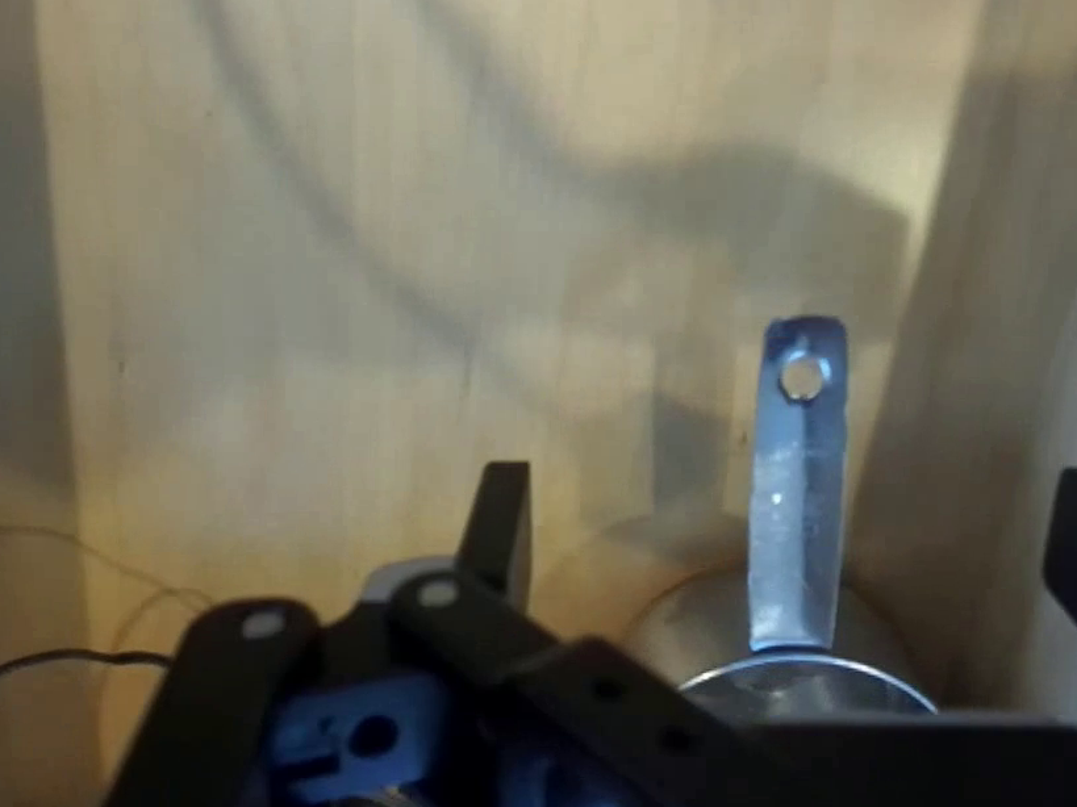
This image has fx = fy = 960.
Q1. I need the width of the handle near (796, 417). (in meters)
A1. 0.015 m

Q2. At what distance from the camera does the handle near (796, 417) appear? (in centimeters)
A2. 16.3 cm

